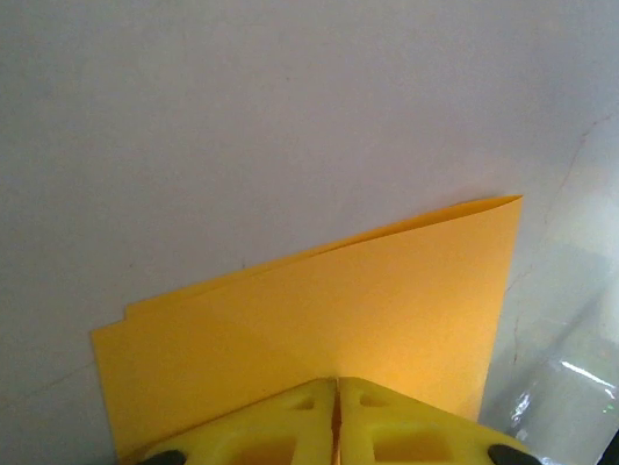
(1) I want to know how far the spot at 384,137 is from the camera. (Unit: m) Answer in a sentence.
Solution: The spot at 384,137 is at a depth of 0.082 m.
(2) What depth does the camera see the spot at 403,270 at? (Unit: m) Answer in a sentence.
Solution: The depth of the spot at 403,270 is 0.097 m.
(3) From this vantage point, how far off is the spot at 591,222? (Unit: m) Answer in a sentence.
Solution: The spot at 591,222 appears at a camera distance of 0.169 m.
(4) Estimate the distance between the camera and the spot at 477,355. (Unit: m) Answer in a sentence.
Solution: The camera depth at the spot at 477,355 is 0.134 m.
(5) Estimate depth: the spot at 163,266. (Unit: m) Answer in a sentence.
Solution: The spot at 163,266 lies at roughly 0.062 m from the camera.
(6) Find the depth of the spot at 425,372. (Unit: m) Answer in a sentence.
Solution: Judging by eye, the spot at 425,372 is 0.116 m from the camera.
